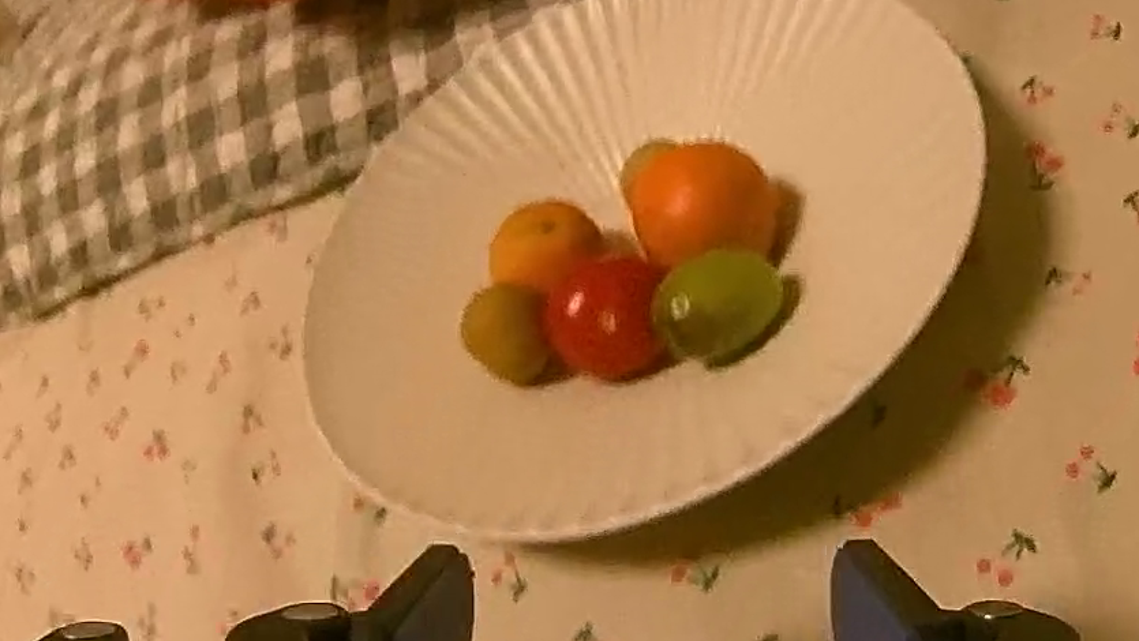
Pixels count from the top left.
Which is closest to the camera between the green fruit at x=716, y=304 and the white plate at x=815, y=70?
green fruit
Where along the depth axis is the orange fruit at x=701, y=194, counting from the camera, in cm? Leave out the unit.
27.8
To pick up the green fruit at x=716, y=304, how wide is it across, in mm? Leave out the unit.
35
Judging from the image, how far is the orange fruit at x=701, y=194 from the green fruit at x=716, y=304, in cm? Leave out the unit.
3.7
